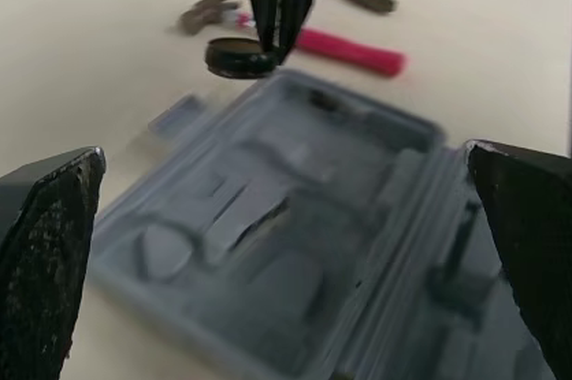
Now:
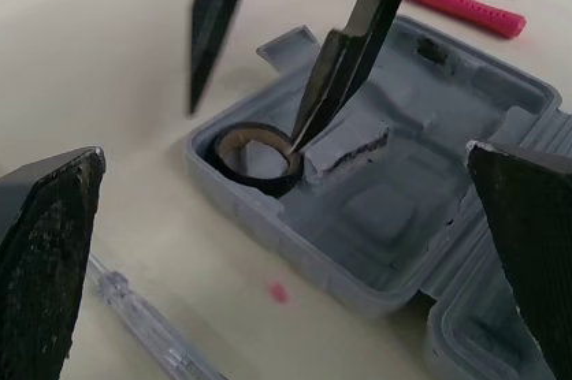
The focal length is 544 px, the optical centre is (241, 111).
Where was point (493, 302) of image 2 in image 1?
[409, 365]
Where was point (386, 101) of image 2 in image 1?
[283, 162]
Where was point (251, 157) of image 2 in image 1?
[150, 247]
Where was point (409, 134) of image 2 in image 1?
[309, 193]
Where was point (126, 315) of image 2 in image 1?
out of view
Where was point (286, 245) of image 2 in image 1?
[195, 341]
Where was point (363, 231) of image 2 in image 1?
[274, 309]
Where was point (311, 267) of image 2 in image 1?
[223, 361]
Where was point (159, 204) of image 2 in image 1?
hidden
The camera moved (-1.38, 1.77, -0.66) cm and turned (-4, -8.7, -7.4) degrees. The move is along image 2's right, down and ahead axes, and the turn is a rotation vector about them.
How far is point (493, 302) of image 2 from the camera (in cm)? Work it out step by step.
Same point in image 1: (409, 365)
Lens distortion: small
With the camera's turn undone = (409, 365) rotated by (4, 8.7, 7.4) degrees = (464, 358)
Parallax in y = 358 - 302 = 56 px
Pixels from centre = 358 - 111 = 247 px
Depth = (focal length × move down - pixels from centre × move ahead) / parallax = (544 × 1.77 - 247 × (-0.66)) / 56 = (962.88 - (-163.02)) / 56 = 1125.9 / 56 = 20.1 cm
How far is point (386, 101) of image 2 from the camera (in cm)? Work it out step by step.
Same point in image 1: (283, 162)
Lens distortion: small
With the camera's turn undone = (283, 162) rotated by (4, 8.7, 7.4) degrees = (362, 135)
Parallax in y = 135 - 101 = 34 px
Pixels from centre = 135 - 111 = 24 px
Depth = (focal length × move down - pixels from centre × move ahead) / parallax = (544 × 1.77 - 24 × (-0.66)) / 34 = (962.88 - (-15.84)) / 34 = 978.72 / 34 = 28.8 cm
